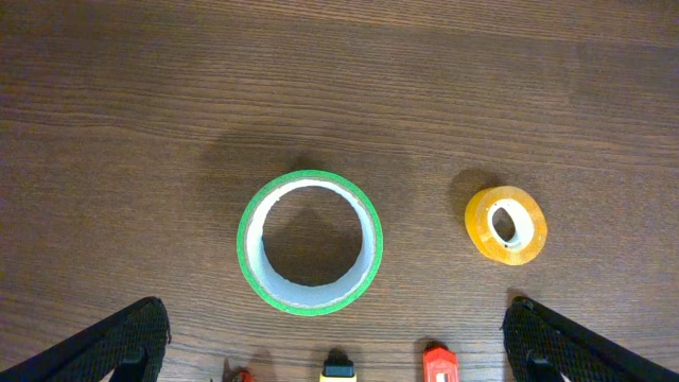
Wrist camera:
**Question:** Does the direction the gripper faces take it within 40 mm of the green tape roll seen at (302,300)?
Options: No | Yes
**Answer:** No

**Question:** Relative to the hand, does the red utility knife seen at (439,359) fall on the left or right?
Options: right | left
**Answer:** right

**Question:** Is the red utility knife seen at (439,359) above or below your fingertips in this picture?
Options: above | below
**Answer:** below

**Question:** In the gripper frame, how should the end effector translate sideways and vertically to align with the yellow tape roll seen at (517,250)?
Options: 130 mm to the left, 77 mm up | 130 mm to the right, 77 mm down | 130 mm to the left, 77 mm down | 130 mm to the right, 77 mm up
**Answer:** 130 mm to the right, 77 mm down

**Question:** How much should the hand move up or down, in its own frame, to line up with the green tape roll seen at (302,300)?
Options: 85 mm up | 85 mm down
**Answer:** 85 mm down

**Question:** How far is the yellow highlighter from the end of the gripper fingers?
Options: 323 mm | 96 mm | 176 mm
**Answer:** 176 mm

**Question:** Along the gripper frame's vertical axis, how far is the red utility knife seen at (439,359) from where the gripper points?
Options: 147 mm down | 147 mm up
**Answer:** 147 mm down

